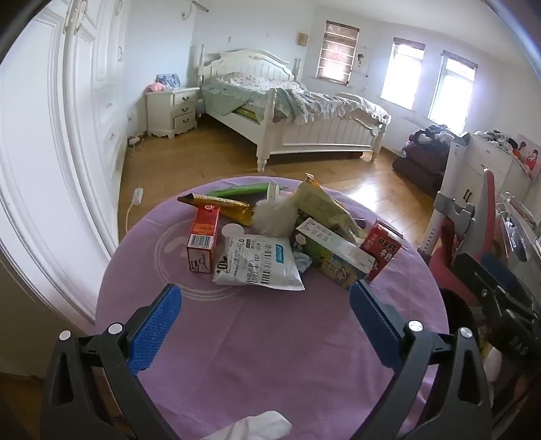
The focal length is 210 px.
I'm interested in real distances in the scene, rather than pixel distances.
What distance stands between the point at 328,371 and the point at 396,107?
398.3cm

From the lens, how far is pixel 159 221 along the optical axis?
30.8cm

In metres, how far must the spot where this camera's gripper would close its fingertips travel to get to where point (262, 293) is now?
0.130

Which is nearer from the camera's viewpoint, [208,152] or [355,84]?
[208,152]

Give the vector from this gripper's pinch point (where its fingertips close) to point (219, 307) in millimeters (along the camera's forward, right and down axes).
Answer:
(96, -54, 61)

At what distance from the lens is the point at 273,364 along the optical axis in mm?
184

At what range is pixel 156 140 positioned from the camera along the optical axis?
2084mm

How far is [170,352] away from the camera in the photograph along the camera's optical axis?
17.3 cm

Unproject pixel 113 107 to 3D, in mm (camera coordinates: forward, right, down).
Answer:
(1012, -1098, -848)

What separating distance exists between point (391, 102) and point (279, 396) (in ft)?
13.455

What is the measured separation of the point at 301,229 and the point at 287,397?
8.36 inches

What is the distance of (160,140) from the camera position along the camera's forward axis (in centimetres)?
208.9

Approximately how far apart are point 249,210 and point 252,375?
0.253 m

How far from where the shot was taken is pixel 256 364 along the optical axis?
0.182 metres

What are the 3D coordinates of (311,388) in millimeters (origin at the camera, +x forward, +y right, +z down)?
(165, 48, 170)

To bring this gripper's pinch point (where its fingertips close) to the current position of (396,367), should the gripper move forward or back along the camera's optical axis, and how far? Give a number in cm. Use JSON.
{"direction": "back", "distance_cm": 7.8}

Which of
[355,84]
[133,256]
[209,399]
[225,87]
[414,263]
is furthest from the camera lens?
[355,84]

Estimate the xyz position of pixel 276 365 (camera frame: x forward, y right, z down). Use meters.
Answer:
(0.183, 0.012, 0.147)

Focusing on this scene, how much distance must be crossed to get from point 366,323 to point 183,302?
0.205 meters

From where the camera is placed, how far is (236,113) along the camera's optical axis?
1875mm

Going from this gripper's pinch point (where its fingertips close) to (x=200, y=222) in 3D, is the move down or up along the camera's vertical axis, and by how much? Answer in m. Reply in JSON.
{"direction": "up", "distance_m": 0.038}

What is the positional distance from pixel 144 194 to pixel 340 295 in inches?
57.14

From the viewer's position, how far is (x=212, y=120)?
2683mm

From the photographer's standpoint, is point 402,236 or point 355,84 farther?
point 355,84

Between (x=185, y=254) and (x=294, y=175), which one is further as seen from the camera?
(x=294, y=175)

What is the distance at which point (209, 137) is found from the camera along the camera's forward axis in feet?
7.363

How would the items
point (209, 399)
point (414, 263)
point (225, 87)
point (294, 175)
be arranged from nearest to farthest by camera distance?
1. point (209, 399)
2. point (414, 263)
3. point (294, 175)
4. point (225, 87)
